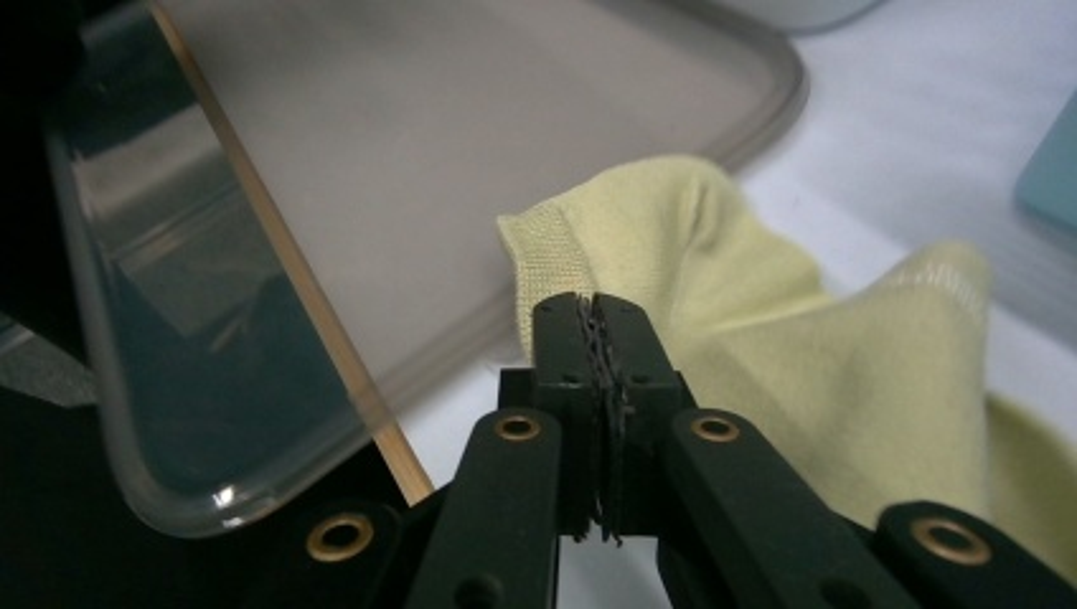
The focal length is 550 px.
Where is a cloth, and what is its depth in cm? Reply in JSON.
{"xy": [849, 374], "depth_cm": 8.8}
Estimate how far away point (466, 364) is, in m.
0.146
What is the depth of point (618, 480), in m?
0.077
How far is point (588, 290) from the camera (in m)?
0.109
